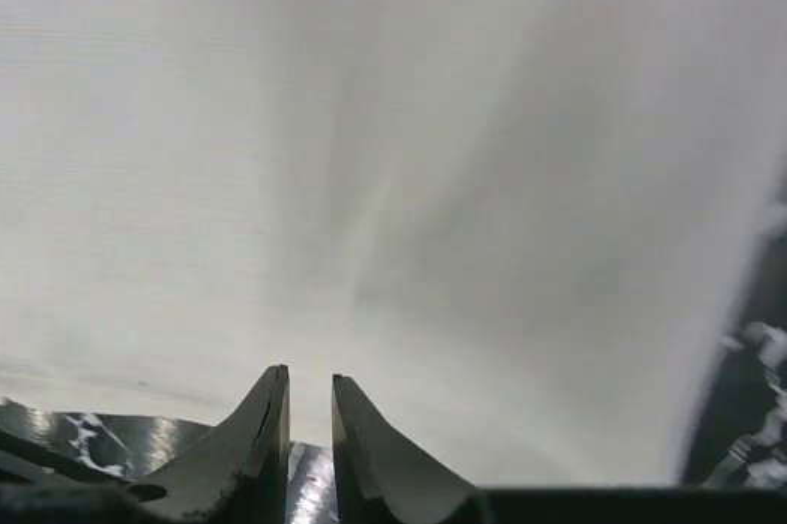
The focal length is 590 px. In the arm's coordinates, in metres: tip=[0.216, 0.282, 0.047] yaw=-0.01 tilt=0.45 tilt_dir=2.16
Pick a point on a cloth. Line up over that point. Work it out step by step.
Cloth: at (464, 179)
Going straight down, the gripper lands at: (338, 317)
Offset right in the picture ~ 0.034 m
Offset up in the picture ~ 0.046 m
Picture right, in the arm's axes = (cos(yaw), sin(yaw)) = (cos(-0.01), sin(-0.01)) = (1.000, -0.010)
Picture up, in the arm's axes = (-sin(yaw), cos(yaw)) = (0.010, 1.000)
Move = offset right * picture right + offset up * picture up = 0.034 * (1.000, -0.010) + 0.046 * (0.010, 1.000) = (0.034, 0.046) m
Target = tip + move = (0.216, 0.282) + (0.034, 0.046) = (0.250, 0.328) m
Length of the move = sqrt(0.034**2 + 0.046**2) = 0.057 m
Lined up before the move (within 0.02 m)? 0.057 >= 0.02, so no
